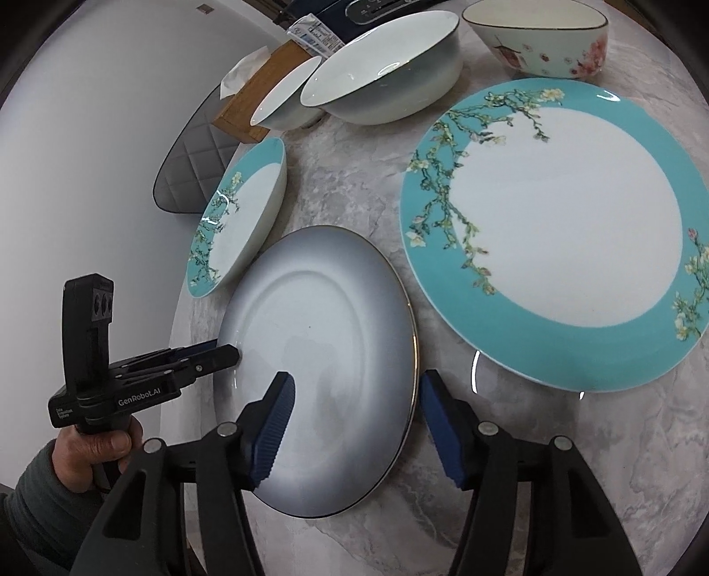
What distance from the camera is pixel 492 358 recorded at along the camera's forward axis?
0.358 feet

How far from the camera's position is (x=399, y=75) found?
12.9 cm

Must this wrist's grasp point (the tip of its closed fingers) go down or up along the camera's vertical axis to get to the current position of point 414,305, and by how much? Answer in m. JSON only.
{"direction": "up", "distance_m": 0.037}

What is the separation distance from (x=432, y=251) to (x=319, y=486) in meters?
0.163

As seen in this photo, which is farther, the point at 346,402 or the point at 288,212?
the point at 288,212

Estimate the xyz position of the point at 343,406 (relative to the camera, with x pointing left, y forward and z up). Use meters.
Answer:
(0.008, 0.163, -0.062)

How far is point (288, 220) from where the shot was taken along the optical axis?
260 mm

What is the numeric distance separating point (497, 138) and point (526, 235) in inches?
3.16

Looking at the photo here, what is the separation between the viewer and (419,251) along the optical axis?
0.150 metres

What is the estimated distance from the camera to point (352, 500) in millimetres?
131

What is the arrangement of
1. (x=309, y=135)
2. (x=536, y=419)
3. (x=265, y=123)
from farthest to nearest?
(x=309, y=135), (x=265, y=123), (x=536, y=419)

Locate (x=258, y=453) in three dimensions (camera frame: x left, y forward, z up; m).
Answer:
(0.030, 0.072, -0.046)

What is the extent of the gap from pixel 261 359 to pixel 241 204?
24.1 cm

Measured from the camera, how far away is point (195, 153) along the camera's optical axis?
2.079 feet

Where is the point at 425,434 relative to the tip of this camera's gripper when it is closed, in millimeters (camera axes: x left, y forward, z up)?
(-37, 5, -33)

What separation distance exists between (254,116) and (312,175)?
0.151 meters

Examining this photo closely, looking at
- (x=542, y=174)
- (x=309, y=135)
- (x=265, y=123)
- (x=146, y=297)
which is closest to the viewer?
(x=542, y=174)

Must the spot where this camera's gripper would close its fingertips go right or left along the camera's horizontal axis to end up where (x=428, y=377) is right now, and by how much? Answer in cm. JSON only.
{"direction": "right", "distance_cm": 3.2}

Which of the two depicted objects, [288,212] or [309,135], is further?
[309,135]

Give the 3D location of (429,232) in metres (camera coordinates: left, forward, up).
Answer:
(-0.044, 0.153, 0.045)

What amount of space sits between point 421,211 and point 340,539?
233mm

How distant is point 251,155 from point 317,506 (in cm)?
40.1

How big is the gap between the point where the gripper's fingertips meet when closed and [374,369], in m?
0.030

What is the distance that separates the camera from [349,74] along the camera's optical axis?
217 millimetres

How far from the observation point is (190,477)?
61mm

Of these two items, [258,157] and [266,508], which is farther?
[258,157]

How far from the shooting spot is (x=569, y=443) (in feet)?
0.190
